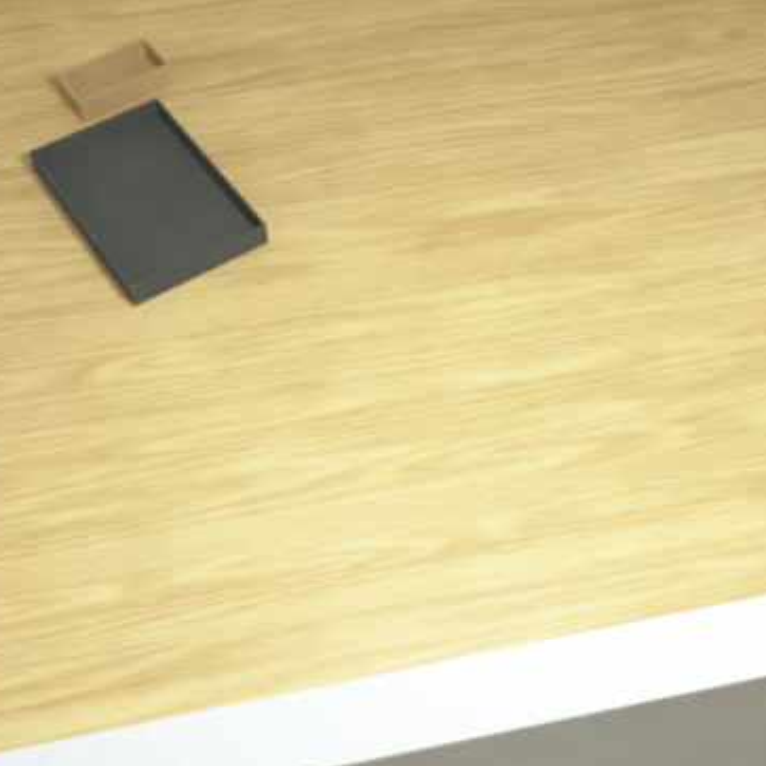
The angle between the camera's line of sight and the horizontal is 53°.
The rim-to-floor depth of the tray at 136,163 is 1.6 centimetres.
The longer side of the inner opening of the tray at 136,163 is 15.6 centimetres.
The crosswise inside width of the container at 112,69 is 3.5 centimetres.
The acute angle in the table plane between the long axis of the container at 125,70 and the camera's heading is 54°.
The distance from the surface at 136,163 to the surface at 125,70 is 10.7 centimetres.
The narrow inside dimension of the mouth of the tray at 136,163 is 10.1 centimetres.
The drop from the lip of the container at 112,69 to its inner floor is 1.7 centimetres.
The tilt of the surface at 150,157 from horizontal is 0°.
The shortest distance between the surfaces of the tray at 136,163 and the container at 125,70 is 2.6 centimetres.
